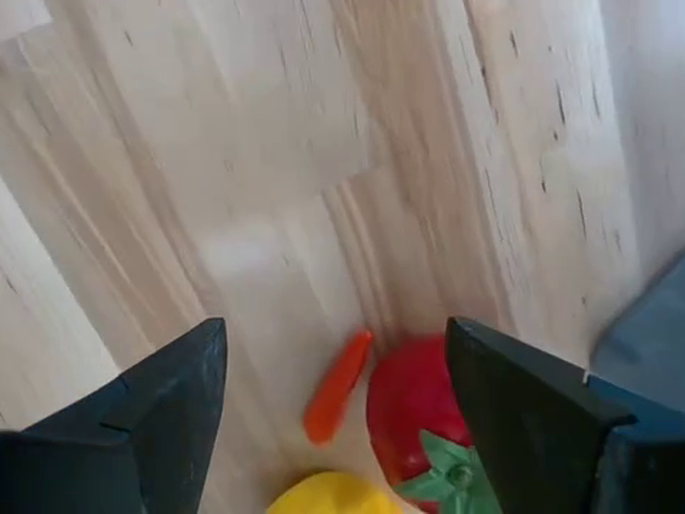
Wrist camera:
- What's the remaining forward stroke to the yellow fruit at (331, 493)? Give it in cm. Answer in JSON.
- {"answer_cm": 5.4}
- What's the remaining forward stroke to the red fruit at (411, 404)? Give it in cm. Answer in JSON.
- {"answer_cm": 3.4}
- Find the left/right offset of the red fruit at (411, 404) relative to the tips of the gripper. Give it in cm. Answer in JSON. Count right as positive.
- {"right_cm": 2.7}
